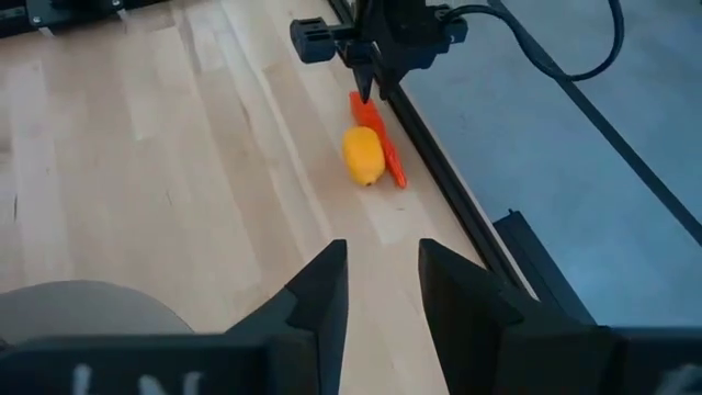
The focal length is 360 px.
Between the yellow lemon and the orange carrot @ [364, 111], the closer to the fingers is the yellow lemon.
